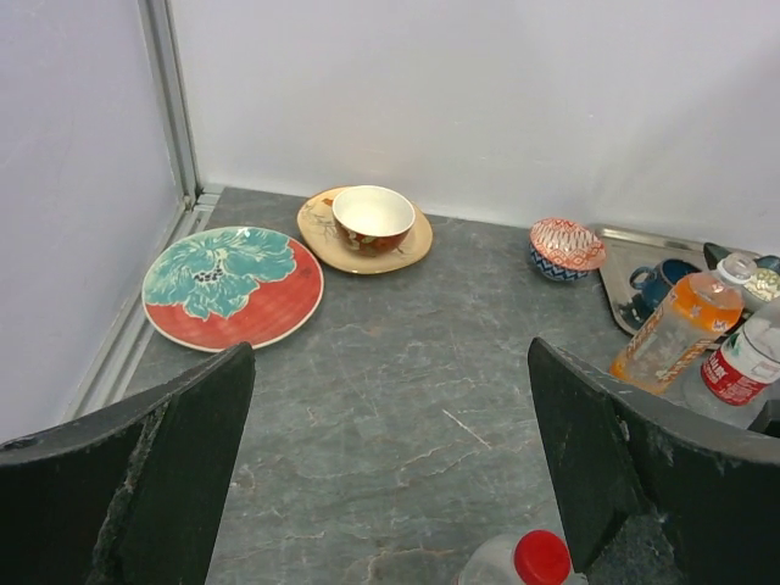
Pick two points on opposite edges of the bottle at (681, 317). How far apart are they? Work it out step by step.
True size: about 6.3 cm
Edge pixels: (664, 300), (708, 344)
Size in the image = sqrt((708 - 664)^2 + (344 - 300)^2) = 62 px
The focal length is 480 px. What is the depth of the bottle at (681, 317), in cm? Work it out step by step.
Depth = focal length * true size / size in the image = 480 * 6.3 / 62 = 48.8 cm
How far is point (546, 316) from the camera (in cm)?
67.6
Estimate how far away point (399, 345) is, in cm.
60.2
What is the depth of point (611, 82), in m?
0.673
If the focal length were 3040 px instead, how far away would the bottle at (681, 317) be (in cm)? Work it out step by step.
Depth = focal length * true size / size in the image = 3040 * 6.3 / 62 = 308.9 cm
